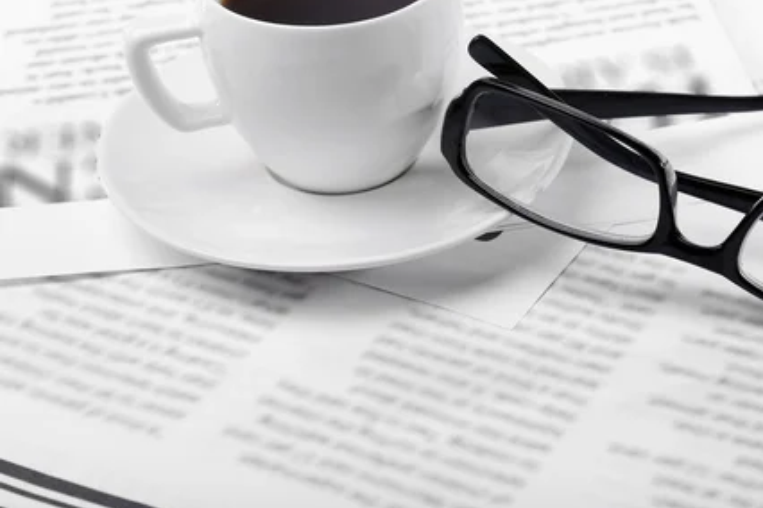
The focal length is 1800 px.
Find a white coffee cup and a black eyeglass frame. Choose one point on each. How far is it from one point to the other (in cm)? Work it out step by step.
White coffee cup: pixel (319, 68), depth ≈ 42.9 cm
Black eyeglass frame: pixel (731, 245), depth ≈ 43.3 cm
Gap across the image ≈ 10.7 cm
Depth gap = 43.3 - 42.9 = 0.4 cm
Straight-line distance = √(gap across the image² + depth gap²) = √(10.7² + 0.4²) = 10.7 cm
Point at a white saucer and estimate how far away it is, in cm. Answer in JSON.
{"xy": [278, 215], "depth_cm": 44.9}
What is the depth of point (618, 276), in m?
0.45
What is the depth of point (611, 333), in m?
0.43
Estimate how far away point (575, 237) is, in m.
0.45
